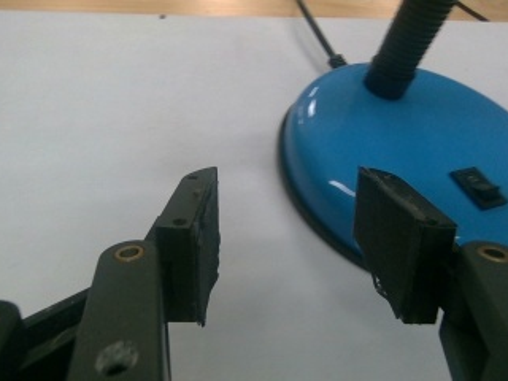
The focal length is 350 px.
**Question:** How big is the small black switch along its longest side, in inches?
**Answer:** Approx. 0.8 inches.

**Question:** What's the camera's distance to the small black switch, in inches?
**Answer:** Approx. 5.8 inches.

